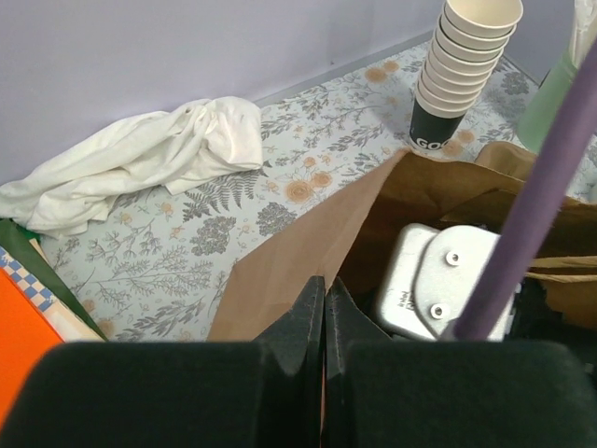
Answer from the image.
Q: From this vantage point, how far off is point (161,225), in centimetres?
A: 58.6
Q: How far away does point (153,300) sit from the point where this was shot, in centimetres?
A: 53.1
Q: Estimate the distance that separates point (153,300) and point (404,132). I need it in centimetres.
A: 46.3
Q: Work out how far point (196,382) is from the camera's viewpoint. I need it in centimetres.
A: 3.2
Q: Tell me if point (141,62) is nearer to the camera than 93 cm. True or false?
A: True.
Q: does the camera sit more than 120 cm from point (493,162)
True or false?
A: False.
